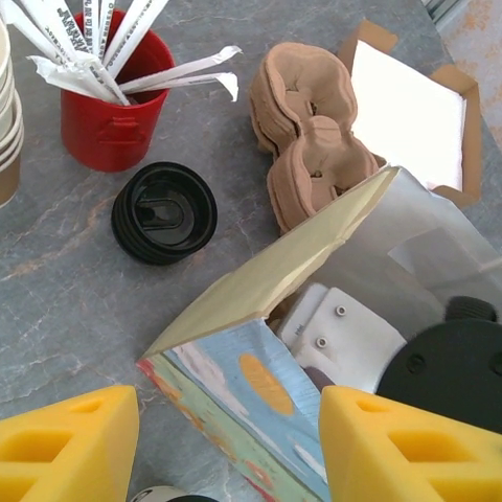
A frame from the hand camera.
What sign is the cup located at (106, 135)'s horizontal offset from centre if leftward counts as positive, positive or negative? positive
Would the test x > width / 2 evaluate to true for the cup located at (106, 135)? no
